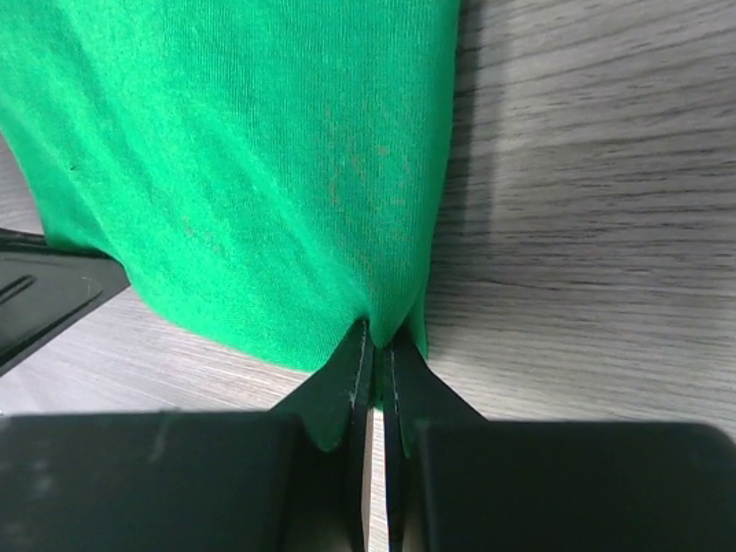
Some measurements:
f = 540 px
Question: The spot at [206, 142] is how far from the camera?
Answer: about 5.8 inches

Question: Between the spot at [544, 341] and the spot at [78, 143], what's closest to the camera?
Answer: the spot at [544, 341]

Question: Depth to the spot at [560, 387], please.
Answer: about 5.1 inches

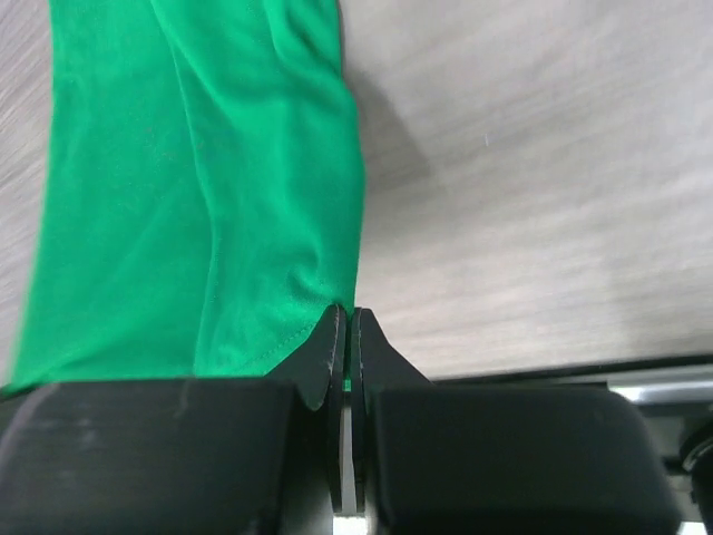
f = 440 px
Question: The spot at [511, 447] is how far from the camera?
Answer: about 1.2 inches

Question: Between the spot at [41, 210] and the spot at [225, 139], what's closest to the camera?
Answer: the spot at [225, 139]

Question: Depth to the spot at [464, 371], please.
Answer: about 10.0 inches

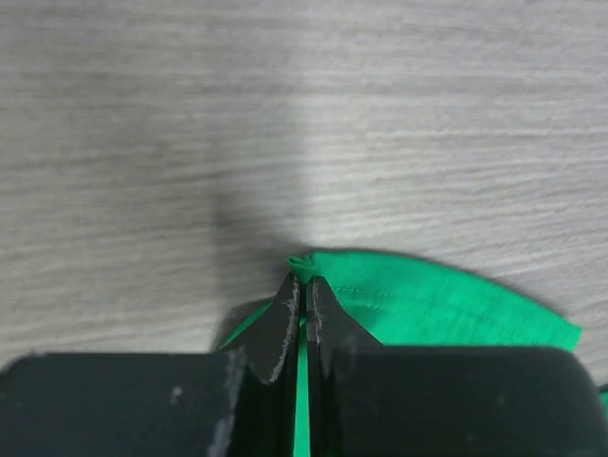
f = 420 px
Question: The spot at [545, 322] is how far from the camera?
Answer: about 7.6 inches

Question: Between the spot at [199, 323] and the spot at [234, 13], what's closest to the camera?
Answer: the spot at [234, 13]

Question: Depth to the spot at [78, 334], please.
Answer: about 5.3 inches

